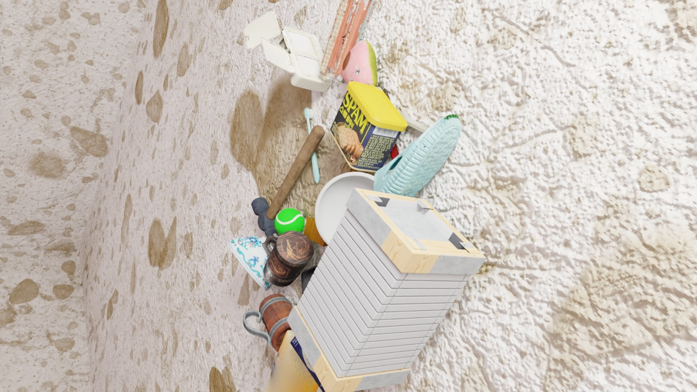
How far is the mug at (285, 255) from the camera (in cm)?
106.6
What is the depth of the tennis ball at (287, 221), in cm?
109.6
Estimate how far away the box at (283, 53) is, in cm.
104.5
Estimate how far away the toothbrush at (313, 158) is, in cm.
110.3
